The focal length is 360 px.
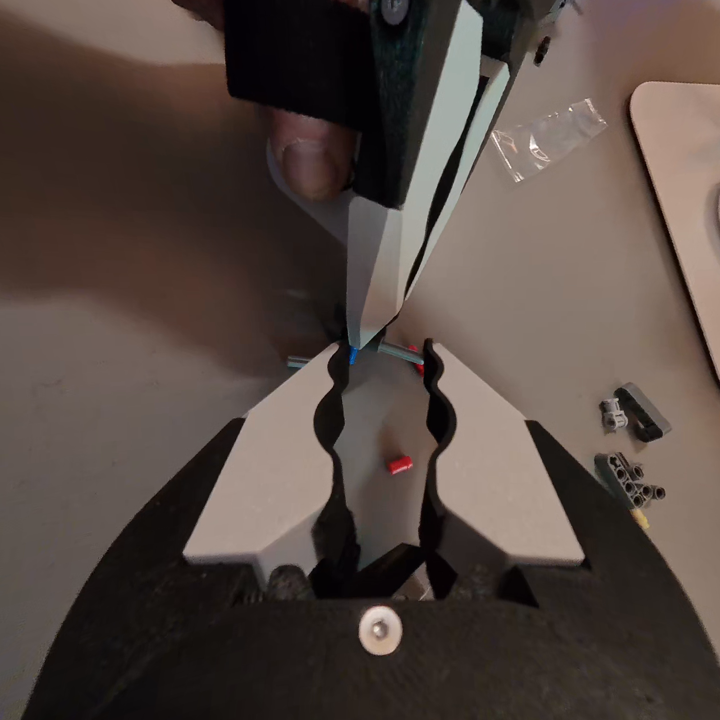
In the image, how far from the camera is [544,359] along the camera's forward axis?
0.603ft

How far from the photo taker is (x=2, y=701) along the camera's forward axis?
0.371 ft

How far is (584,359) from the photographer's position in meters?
0.19

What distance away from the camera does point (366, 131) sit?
0.09 m

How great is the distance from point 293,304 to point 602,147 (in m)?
0.22

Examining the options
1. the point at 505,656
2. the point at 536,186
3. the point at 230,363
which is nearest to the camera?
the point at 505,656

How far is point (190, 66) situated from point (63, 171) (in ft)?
0.24

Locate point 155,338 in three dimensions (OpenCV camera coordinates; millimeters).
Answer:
(-77, -8, 146)

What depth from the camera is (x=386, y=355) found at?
16.5 cm

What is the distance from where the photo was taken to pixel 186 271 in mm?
154

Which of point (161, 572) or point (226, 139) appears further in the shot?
point (226, 139)

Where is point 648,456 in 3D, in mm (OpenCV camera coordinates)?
(159, 54, 185)

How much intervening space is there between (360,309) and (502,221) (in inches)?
4.57

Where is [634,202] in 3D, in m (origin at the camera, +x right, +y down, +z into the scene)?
(0.173, -0.098, 0.222)

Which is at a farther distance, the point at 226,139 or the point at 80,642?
the point at 226,139

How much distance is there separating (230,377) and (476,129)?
0.12 meters

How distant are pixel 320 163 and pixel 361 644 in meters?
0.11

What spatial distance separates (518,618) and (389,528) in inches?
4.25

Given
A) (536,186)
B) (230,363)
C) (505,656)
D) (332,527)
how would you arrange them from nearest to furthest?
(505,656) → (332,527) → (230,363) → (536,186)

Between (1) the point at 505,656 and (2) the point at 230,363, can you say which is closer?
(1) the point at 505,656

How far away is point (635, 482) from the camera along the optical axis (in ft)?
0.59

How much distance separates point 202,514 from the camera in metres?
0.07

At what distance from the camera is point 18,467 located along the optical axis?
5.02 inches
